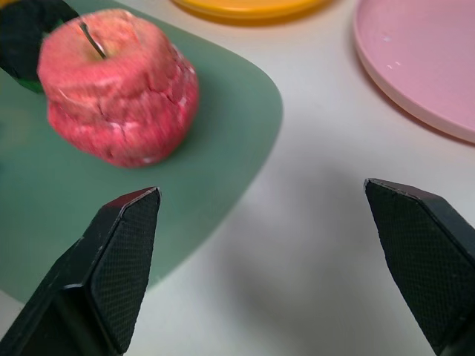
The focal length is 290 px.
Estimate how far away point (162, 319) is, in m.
0.135
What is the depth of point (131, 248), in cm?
7.3
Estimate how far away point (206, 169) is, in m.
0.173
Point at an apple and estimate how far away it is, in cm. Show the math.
Position in the image: (124, 107)
Edges: (57, 29), (176, 148)
Span in pixels = √((176 − 57)² + (148 − 29)²) = 168 px
True span ≈ 7.9 cm
Distance = focal length × true span ÷ span in pixels = 290 × 7.9 ÷ 168 = 13.6 cm
